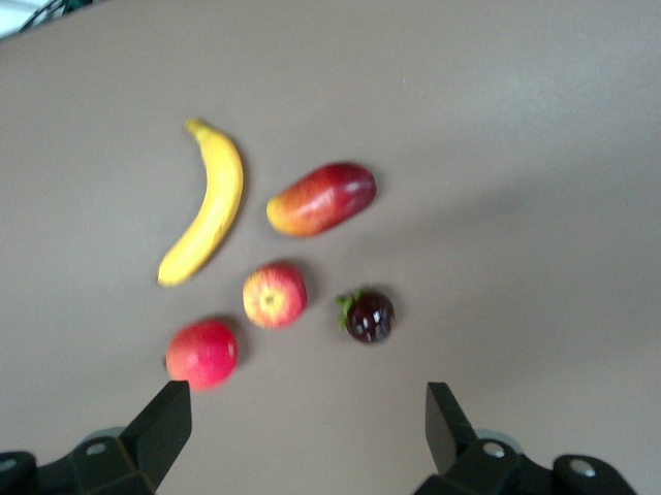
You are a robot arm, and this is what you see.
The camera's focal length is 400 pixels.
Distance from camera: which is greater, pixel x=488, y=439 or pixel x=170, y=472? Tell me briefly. Of pixel x=488, y=439 and pixel x=170, y=472, the more distant from the viewpoint is pixel x=170, y=472.
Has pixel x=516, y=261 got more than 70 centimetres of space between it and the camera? no
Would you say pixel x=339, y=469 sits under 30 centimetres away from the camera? no
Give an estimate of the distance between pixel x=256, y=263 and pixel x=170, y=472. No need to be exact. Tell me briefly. Pixel x=256, y=263 and pixel x=170, y=472 are 32 centimetres apart.
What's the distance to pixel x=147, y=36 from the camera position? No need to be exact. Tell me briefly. The distance from the camera to pixel x=147, y=36 is 44 centimetres.
